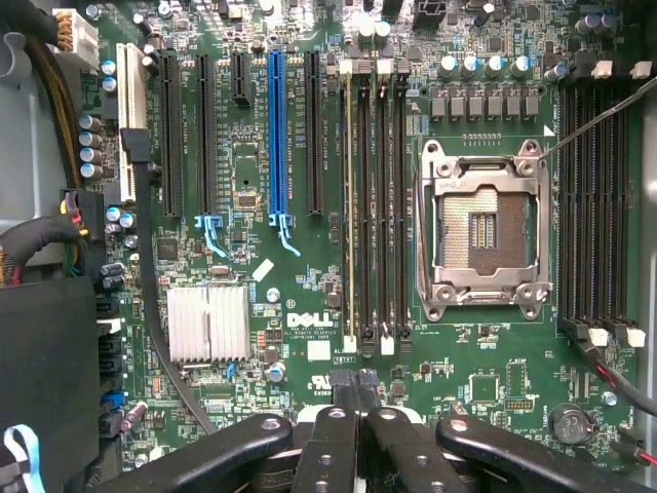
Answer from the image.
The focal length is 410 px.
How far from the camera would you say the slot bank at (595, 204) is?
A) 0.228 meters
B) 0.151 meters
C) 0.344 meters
A
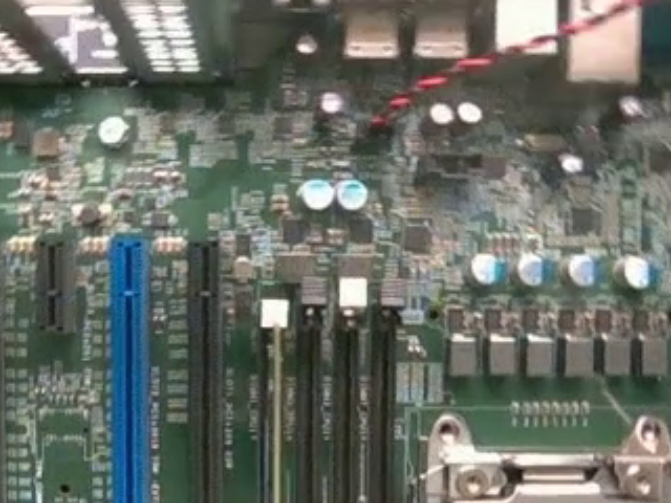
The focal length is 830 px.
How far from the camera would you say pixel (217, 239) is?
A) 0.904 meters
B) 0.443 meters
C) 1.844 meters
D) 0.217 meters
D
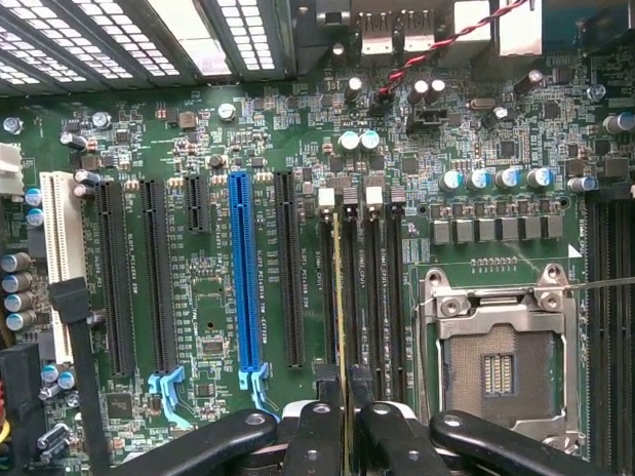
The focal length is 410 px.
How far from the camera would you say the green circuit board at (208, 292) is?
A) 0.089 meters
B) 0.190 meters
B
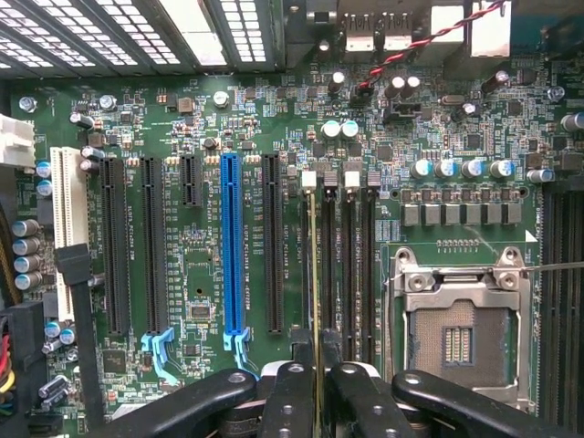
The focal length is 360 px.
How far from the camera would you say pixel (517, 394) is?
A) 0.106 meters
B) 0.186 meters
B
